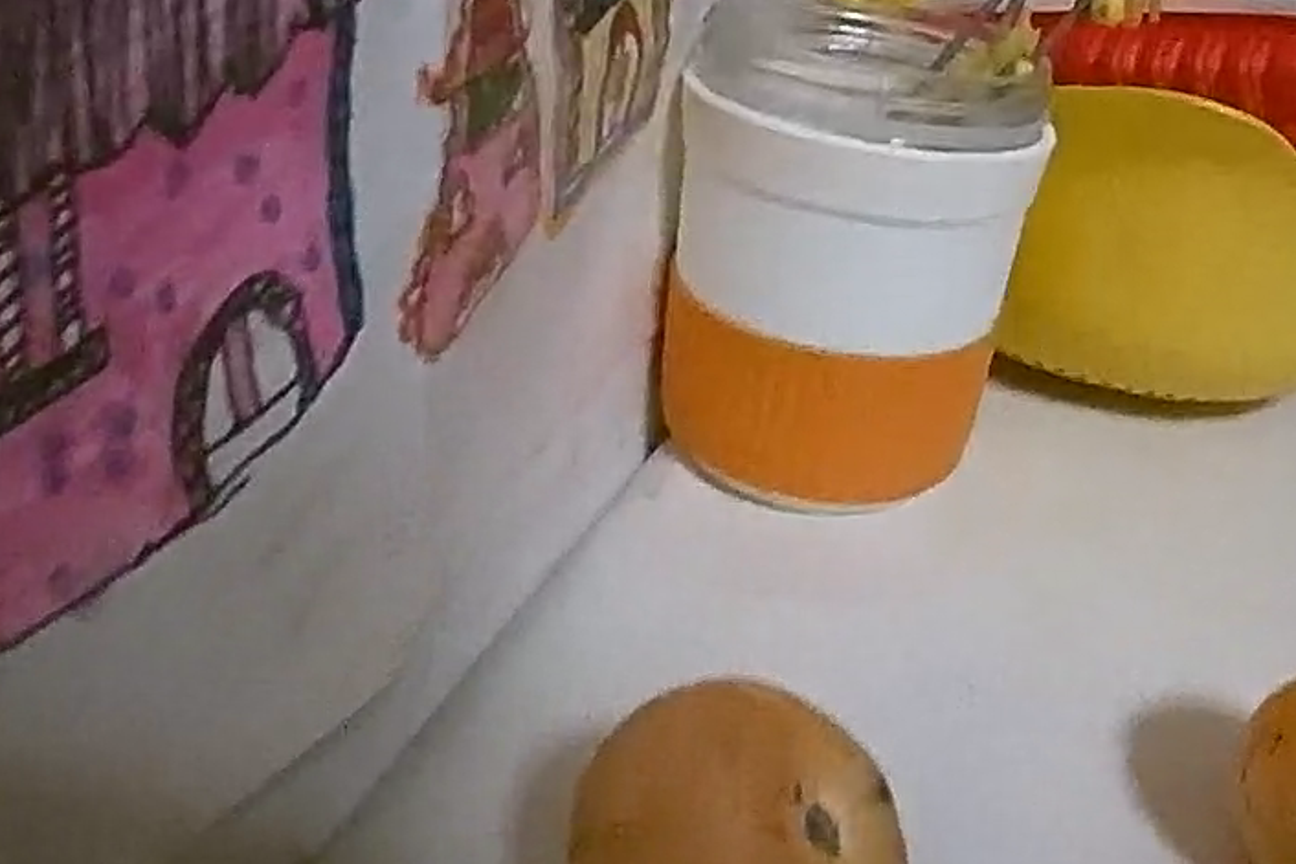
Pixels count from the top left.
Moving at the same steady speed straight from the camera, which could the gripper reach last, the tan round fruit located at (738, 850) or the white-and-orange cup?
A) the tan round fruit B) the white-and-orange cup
B)
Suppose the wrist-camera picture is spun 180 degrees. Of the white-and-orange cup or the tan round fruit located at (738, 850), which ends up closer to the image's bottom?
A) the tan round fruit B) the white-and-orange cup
B)
